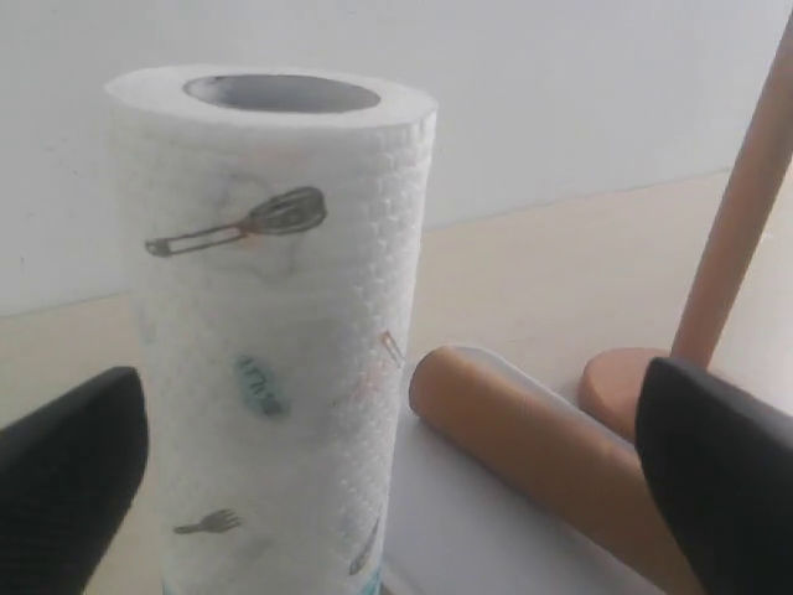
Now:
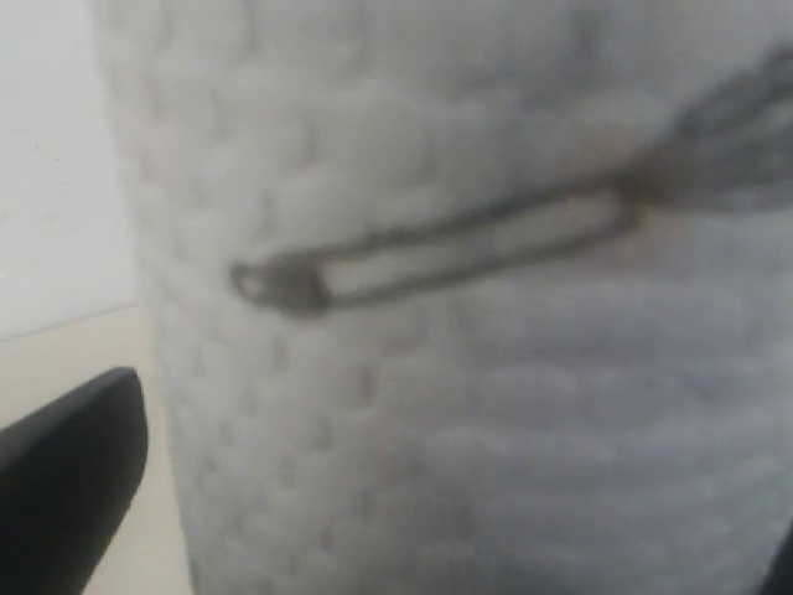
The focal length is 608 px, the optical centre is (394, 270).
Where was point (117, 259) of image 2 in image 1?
[121, 256]
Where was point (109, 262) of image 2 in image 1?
[115, 258]
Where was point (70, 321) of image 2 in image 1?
[80, 304]
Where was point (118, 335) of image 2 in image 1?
[118, 317]
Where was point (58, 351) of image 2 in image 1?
[70, 326]
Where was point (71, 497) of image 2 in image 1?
on the gripper
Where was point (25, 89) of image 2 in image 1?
[58, 120]
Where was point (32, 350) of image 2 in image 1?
[49, 324]
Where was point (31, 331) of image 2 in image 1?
[49, 310]
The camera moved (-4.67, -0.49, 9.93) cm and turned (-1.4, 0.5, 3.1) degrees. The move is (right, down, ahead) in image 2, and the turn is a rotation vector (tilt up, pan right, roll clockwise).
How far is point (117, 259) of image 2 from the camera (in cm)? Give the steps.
In image 1: (121, 256)
Lens distortion: small
With the camera's turn undone = (121, 256) rotated by (1.4, -0.5, -3.1) degrees = (114, 256)
Shift in x = 114 − 117 = -3 px, too small to triangulate
Depth by eye ≈ 43.9 cm
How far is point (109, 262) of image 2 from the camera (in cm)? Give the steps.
In image 1: (115, 258)
Lens distortion: small
With the camera's turn undone = (115, 258) rotated by (1.4, -0.5, -3.1) degrees = (108, 258)
Shift in y = 258 − 262 = -4 px, too small to triangulate
Depth by eye ≈ 43.6 cm
